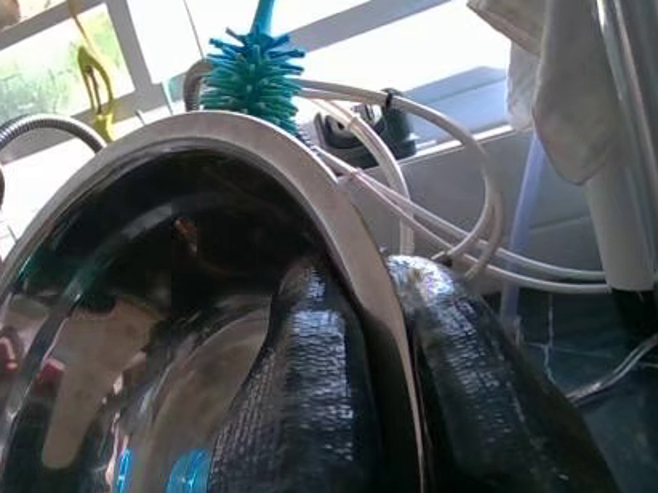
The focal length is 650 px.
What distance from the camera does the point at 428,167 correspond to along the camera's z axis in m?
0.52

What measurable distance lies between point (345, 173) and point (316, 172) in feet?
1.20

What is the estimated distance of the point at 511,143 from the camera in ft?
1.61

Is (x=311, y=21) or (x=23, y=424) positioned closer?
(x=23, y=424)

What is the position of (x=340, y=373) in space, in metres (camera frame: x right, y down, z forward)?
(0.001, 0.013, 0.064)

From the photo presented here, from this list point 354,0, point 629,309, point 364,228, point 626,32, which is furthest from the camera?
point 354,0

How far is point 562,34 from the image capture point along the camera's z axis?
33.8 centimetres

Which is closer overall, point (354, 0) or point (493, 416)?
point (493, 416)

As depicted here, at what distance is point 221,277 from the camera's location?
164mm

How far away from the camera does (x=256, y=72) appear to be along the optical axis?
361 mm

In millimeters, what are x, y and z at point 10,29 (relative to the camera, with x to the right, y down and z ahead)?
(-320, -218, 612)

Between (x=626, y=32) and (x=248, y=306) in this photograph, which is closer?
(x=248, y=306)

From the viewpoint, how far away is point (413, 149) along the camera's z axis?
0.55 meters

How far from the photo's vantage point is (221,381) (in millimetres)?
167

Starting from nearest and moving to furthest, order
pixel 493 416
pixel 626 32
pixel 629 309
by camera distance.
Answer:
pixel 493 416 < pixel 626 32 < pixel 629 309

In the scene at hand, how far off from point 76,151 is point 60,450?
0.53 metres

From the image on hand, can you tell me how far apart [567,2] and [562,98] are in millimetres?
49

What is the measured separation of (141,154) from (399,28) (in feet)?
1.46

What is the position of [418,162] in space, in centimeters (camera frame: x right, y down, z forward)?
(7.3, -7.0, 52.8)

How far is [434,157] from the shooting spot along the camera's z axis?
52.0 cm

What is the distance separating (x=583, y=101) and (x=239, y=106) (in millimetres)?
186

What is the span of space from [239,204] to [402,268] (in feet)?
0.22

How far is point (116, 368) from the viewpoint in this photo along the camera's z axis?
0.583ft
